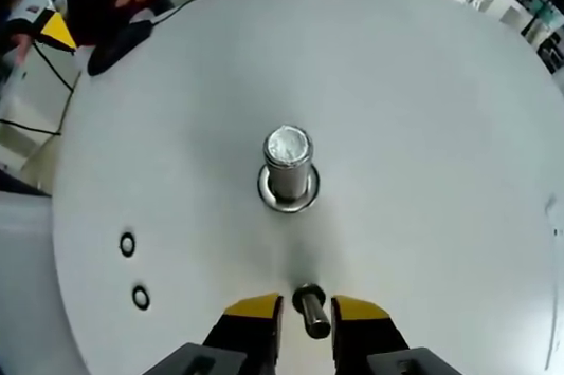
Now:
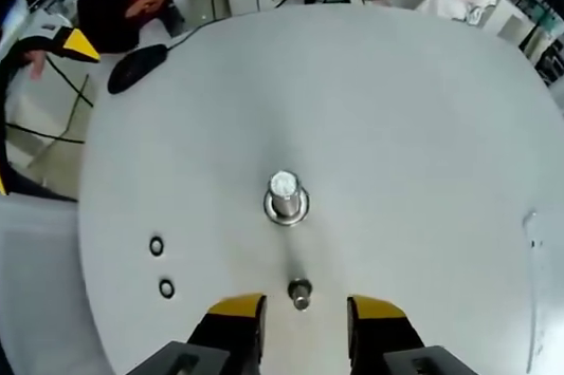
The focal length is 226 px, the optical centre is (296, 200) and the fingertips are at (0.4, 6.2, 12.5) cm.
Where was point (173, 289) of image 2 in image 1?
[148, 299]
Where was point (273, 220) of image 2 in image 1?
[272, 207]
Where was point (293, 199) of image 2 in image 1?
[299, 173]
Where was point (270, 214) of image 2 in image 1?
[268, 200]
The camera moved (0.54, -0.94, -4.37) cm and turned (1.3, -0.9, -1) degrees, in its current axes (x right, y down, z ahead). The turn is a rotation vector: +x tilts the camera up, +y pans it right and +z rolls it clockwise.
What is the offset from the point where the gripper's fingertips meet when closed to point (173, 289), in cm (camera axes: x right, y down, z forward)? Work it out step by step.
In image 1: (148, 299)
Lens distortion: too large to triangulate
Estimated depth ~ 17.0 cm
Right of the camera ~ -11.1 cm
Down from the camera ~ 8.1 cm
Offset = (right, down, depth) - fingertips = (-11.1, 8.1, 17.0) - (0.4, 6.2, 12.5) = (-11.5, 1.9, 4.5) cm
Would closing now pinch that exact spot? no
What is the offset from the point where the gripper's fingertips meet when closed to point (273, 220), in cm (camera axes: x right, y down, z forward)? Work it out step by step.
In image 1: (272, 207)
Lens distortion: small
With the camera's turn undone = (272, 207) rotated by (-1.3, 0.9, 1) degrees = (275, 212)
Parallax in y = 212 - 220 = -8 px, too small to triangulate
Estimated depth ~ 17.1 cm
Right of the camera = (x - centre x) * depth / focal length = (273 - 296) * 17.1 / 226 = -1.7 cm
Down from the camera = (y - centre y) * depth / focal length = (220 - 200) * 17.1 / 226 = 1.5 cm
Offset = (right, down, depth) - fingertips = (-1.7, 1.5, 17.1) - (0.4, 6.2, 12.5) = (-2.1, -4.7, 4.6) cm
Would closing now pinch that exact spot? no
